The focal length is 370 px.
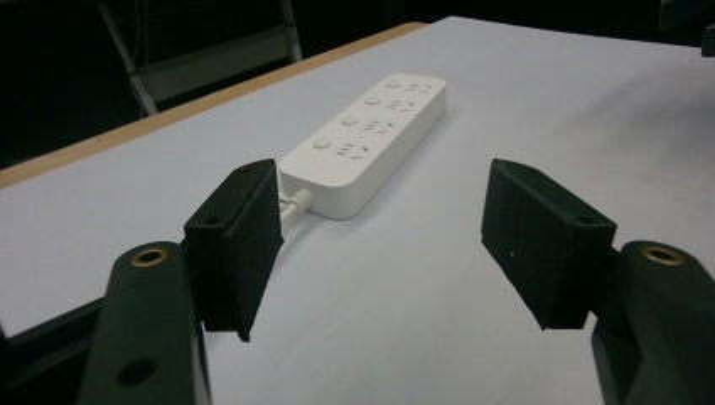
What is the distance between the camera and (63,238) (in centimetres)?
28.9

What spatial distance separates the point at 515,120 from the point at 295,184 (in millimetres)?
231

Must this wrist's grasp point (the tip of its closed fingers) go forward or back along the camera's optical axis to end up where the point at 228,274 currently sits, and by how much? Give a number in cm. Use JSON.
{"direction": "back", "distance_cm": 3.0}

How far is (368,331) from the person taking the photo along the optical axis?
0.661 feet

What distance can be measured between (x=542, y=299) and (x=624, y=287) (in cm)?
2.0

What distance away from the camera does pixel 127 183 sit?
1.126ft

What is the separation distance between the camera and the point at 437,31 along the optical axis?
0.633 meters

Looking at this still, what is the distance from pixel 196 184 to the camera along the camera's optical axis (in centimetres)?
32.9

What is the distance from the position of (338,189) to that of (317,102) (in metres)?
0.216

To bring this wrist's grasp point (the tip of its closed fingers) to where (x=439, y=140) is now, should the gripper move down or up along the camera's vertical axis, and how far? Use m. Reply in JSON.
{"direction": "up", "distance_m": 0.054}

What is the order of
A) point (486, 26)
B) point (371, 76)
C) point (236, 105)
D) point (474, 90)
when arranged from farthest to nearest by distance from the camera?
point (486, 26) > point (371, 76) > point (236, 105) > point (474, 90)

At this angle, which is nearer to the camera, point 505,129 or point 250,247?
point 250,247

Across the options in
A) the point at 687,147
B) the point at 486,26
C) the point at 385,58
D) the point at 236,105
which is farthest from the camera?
the point at 486,26

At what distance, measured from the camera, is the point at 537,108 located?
1.237ft

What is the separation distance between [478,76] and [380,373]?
39.2 centimetres

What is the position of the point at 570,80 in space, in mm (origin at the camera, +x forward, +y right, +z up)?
(425, 249, 143)

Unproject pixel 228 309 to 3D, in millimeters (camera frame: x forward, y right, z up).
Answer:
(80, -28, -24)

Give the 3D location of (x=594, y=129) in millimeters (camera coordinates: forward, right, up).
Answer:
(336, 219, 68)

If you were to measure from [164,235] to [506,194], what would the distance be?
263mm

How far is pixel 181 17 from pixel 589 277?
205.6 cm

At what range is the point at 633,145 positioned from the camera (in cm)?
31.0

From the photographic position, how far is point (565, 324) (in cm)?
8.3

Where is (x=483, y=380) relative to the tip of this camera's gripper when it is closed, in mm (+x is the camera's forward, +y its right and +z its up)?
(67, 56, -90)

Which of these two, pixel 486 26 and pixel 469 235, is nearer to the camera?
pixel 469 235

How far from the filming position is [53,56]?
1285mm

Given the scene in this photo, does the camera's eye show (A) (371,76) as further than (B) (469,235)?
Yes

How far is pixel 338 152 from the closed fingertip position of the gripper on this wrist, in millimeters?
189
